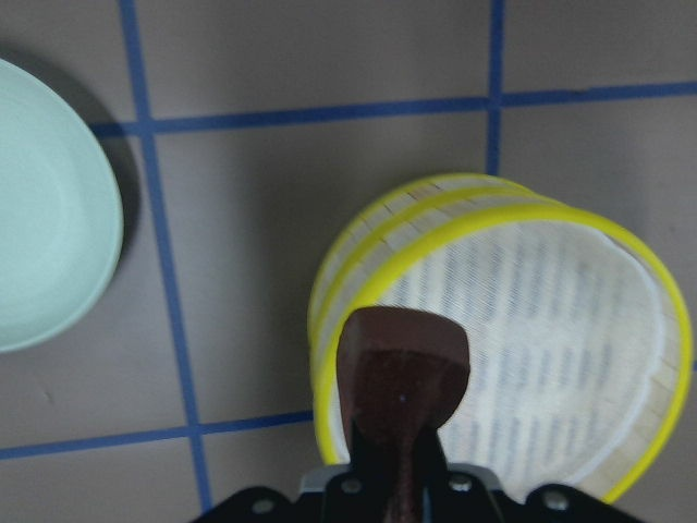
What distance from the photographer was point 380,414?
136 millimetres

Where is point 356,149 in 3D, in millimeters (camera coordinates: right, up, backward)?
(2, 78, -356)

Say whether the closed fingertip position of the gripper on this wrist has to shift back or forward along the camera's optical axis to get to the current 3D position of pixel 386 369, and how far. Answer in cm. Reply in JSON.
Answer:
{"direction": "back", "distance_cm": 2.5}

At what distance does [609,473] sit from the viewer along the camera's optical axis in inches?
12.88

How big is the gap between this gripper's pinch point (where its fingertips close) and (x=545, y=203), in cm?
16.8

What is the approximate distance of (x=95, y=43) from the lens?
0.318 metres

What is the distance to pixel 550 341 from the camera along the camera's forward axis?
31.8 centimetres

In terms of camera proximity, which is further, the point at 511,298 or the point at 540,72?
the point at 540,72

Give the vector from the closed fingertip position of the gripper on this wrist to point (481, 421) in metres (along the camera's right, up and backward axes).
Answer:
(0.072, -0.047, -0.169)

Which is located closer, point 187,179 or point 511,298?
point 511,298

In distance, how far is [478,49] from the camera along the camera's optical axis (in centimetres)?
34.7

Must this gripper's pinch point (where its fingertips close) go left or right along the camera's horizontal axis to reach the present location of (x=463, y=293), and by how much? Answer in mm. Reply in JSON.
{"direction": "right", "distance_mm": 54}

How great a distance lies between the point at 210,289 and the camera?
14.70 inches

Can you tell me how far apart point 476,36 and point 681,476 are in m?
0.448

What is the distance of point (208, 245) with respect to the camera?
36.4cm

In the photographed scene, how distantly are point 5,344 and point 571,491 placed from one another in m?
0.371

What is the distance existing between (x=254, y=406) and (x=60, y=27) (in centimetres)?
29.8

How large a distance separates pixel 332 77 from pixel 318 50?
0.019 metres

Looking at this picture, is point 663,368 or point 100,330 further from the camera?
point 100,330

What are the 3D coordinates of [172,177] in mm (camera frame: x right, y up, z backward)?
(-124, 58, -347)

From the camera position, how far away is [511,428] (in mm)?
334

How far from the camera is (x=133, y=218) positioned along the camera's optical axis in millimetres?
352

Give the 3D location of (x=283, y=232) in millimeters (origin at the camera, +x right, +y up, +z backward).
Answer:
(-51, 20, -367)

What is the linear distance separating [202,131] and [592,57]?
27.9cm

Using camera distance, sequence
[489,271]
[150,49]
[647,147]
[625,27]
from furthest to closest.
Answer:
[647,147] > [625,27] > [150,49] > [489,271]

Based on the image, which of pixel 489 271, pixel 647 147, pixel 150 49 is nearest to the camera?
pixel 489 271

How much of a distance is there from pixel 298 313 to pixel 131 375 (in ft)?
0.448
